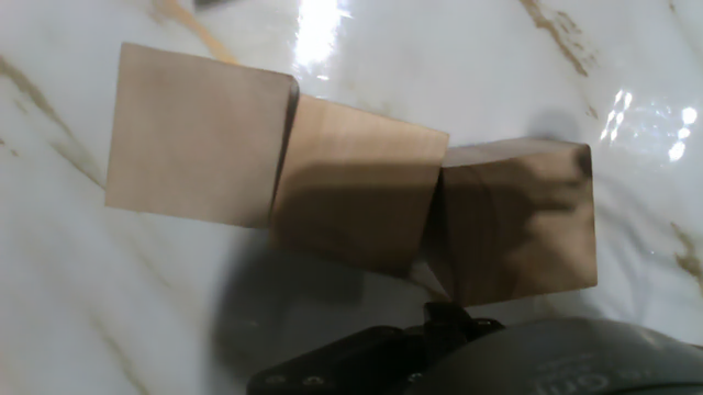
Width of the block at pixel x=363, y=162 please. In centimetres, please. Just the number.

5.7

